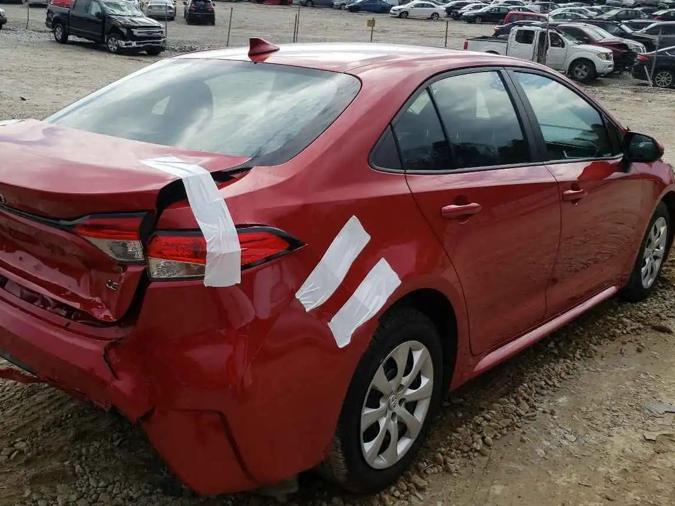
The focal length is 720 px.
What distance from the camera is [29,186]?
88.5 inches

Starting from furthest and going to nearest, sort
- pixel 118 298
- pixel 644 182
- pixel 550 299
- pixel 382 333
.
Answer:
1. pixel 644 182
2. pixel 550 299
3. pixel 382 333
4. pixel 118 298

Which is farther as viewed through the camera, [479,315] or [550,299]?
[550,299]

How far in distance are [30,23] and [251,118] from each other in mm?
34349

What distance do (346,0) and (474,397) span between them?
60.2 m

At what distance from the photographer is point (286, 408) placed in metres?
2.37

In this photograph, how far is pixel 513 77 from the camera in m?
3.72

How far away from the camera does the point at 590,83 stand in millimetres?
22151

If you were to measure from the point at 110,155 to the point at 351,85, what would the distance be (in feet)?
3.33

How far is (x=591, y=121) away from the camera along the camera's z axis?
4.27 meters

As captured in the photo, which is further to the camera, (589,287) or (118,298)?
(589,287)

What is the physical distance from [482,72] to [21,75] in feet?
49.4

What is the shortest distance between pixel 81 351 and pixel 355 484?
1.18 meters

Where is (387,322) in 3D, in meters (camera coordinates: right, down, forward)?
(0.18, 0.26, 2.70)

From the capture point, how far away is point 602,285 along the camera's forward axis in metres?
4.47

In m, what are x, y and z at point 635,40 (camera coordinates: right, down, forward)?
(10.85, -7.77, 27.06)

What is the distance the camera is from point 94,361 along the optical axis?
225 cm

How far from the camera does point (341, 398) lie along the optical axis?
255 cm

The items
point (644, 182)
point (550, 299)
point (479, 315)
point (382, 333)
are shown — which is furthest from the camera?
point (644, 182)

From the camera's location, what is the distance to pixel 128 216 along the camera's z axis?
2.14 meters

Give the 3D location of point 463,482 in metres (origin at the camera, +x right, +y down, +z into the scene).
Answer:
(0.53, 0.98, 3.14)

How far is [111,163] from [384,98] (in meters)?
1.12
